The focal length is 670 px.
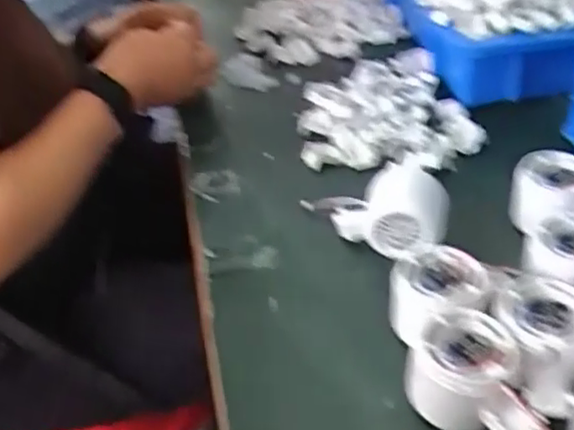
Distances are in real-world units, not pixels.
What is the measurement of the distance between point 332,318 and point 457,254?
0.111 m

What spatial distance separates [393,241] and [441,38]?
0.944 ft

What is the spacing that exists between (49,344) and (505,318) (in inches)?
17.29

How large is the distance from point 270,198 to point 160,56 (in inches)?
9.23

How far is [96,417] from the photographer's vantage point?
0.727 m

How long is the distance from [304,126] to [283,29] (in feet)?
0.881

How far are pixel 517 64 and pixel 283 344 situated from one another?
1.249ft

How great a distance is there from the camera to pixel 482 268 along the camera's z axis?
0.440 m

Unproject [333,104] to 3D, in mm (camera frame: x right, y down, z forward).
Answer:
(46, -110, 662)

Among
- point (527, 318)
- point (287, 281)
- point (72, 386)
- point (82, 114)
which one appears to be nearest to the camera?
point (527, 318)

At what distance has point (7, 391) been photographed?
2.252 feet

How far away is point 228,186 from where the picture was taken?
1.964ft

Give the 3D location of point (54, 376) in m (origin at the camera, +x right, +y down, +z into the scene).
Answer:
(-0.230, 0.160, 0.673)

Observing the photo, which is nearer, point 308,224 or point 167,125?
point 308,224

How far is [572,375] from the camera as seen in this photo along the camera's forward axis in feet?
1.244

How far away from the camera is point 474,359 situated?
1.258 feet

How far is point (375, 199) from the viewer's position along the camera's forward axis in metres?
0.539

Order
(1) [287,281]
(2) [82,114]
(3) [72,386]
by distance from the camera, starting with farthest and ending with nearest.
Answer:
(3) [72,386]
(2) [82,114]
(1) [287,281]

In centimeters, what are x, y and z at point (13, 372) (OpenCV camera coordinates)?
(-26.8, 15.5, 67.1)

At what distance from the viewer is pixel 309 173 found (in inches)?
23.73

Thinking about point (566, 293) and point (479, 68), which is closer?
point (566, 293)

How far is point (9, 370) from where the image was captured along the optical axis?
671mm

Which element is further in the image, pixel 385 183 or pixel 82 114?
pixel 82 114
